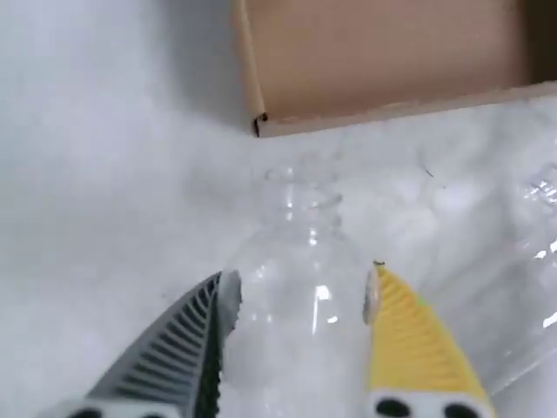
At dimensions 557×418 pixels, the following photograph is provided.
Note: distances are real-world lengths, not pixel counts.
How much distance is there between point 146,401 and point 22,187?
13.8 cm

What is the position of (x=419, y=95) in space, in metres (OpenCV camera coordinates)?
(0.064, -0.052, 0.181)

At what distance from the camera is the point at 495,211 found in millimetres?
189

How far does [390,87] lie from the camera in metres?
0.180

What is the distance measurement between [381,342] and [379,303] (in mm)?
16

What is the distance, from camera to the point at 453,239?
0.617 feet

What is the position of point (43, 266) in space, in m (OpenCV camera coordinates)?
(-0.105, 0.025, 0.175)

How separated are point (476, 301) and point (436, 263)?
0.027m

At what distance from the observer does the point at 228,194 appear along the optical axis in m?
0.180

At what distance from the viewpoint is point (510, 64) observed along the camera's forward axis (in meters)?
0.183

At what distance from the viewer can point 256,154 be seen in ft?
0.591

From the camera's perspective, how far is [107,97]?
17.4cm

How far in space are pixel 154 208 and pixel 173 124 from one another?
0.039 metres

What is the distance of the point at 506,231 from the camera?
0.190 m
